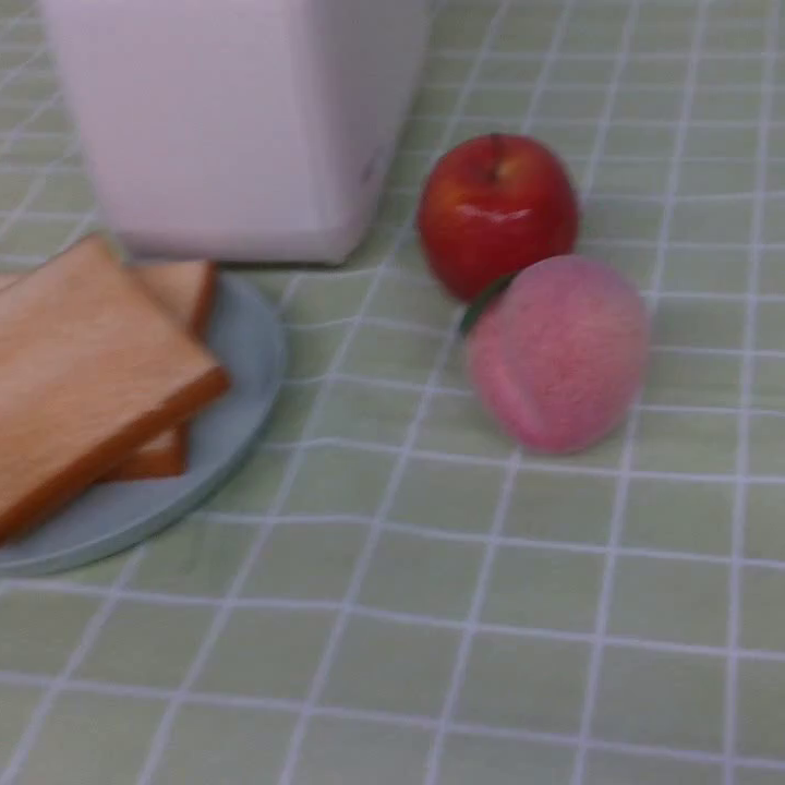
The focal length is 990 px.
Question: Is the fuzzy pink peach small enough across to fit a 0.04 m opening?
a: Yes
b: No
Answer: b

Question: distance from camera to the fuzzy pink peach?
a: 0.721 m
b: 0.212 m
c: 1.329 m
d: 0.391 m
Answer: d

Question: What distance is the shiny red apple from the camera at?
a: 0.127 m
b: 0.240 m
c: 0.863 m
d: 0.455 m
Answer: d

